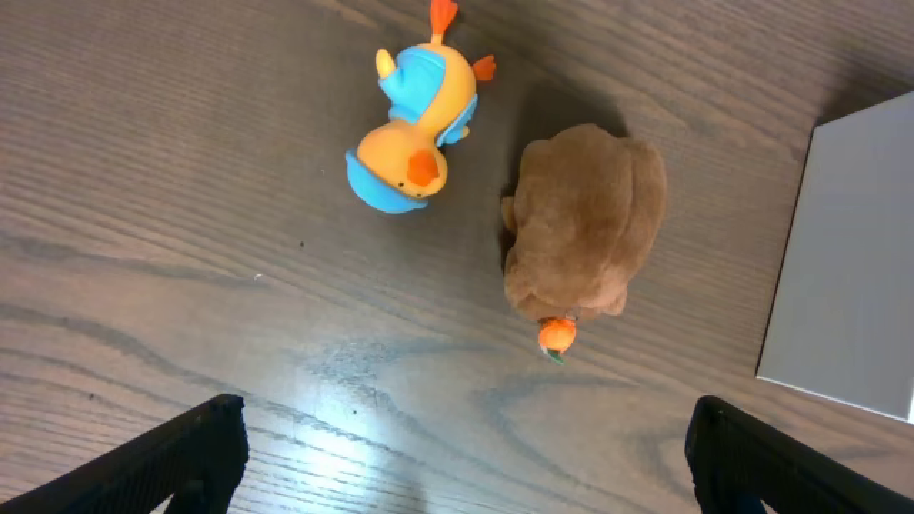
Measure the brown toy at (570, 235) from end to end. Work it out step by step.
Physical size ≈ 10.7 cm
Opposite edges: (533, 318), (616, 136)
Apparent size = sqrt((616 - 533)^2 + (318 - 136)^2) = 200 px
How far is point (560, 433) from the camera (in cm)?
30.4
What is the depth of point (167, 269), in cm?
28.2
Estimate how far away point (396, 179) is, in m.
0.253
